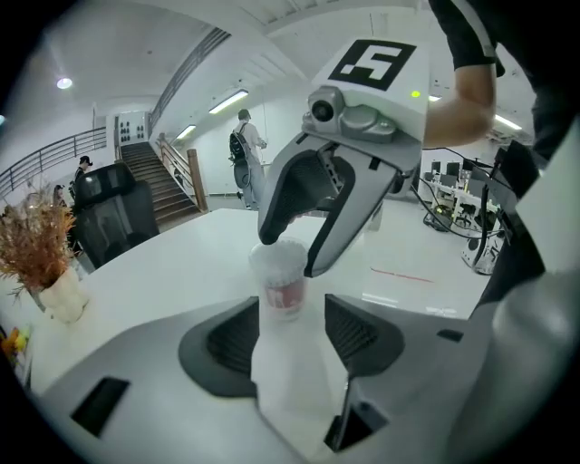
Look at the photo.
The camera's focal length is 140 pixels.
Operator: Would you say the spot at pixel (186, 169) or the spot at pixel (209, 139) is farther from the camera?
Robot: The spot at pixel (209, 139).
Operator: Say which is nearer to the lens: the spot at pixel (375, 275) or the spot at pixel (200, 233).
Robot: The spot at pixel (200, 233).
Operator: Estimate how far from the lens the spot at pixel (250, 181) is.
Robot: ~6.9 feet.
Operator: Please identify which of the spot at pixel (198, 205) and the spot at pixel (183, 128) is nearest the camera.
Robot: The spot at pixel (198, 205).
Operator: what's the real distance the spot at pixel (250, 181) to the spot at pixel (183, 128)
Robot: ~12.4 feet.
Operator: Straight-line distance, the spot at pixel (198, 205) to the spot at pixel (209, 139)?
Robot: ~7.8 feet.
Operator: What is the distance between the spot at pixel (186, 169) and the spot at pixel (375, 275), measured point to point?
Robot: ~13.0 feet.
